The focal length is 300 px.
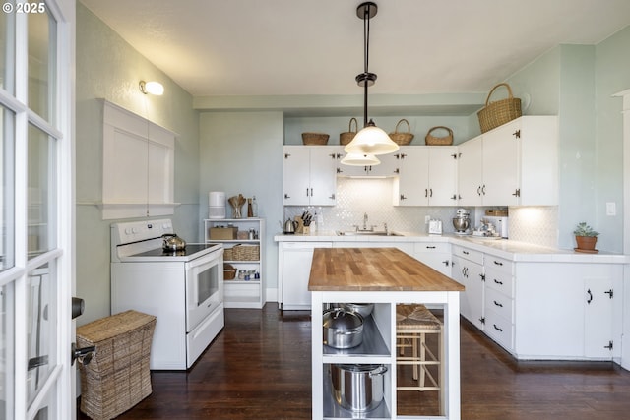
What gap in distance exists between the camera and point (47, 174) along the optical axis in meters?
0.79

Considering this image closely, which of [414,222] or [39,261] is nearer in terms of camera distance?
[39,261]

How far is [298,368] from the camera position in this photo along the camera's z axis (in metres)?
2.45

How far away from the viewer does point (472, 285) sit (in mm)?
3273

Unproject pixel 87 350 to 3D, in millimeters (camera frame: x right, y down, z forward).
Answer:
(-675, 417, 882)

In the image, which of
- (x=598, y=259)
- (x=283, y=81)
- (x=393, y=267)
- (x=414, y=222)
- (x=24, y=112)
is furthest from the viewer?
(x=414, y=222)

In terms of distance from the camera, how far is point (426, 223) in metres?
4.41

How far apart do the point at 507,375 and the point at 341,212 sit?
2.68 m

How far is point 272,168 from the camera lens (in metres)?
4.23

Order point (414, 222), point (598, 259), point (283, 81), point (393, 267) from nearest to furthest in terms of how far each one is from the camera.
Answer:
1. point (393, 267)
2. point (598, 259)
3. point (283, 81)
4. point (414, 222)

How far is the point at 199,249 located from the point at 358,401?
6.34 ft

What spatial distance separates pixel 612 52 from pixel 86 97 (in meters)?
4.33

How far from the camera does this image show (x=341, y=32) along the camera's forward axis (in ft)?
8.27

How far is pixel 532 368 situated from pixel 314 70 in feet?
11.2

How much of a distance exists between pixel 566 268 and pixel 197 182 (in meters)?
4.19

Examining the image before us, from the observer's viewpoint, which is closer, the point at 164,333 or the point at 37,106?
the point at 37,106

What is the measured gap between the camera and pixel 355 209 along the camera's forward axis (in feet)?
14.5

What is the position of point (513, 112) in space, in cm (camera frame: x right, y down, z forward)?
(204, -100, 306)

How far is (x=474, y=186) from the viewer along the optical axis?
3.65 metres

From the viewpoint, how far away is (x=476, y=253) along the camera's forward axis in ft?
10.5

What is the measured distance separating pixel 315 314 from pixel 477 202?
2874 mm

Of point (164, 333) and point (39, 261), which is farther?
point (164, 333)

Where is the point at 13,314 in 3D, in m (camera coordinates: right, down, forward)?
(-0.61, 0.21, 0.60)
